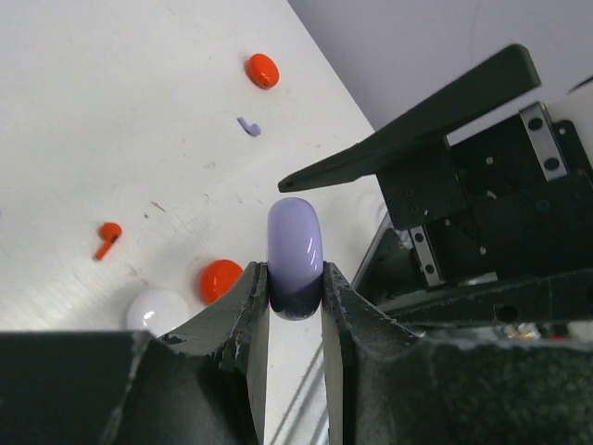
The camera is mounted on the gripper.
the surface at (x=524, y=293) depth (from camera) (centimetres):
15
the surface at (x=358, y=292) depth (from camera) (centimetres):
50
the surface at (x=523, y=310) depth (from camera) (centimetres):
15
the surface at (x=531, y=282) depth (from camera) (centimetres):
15
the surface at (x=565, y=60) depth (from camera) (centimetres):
57
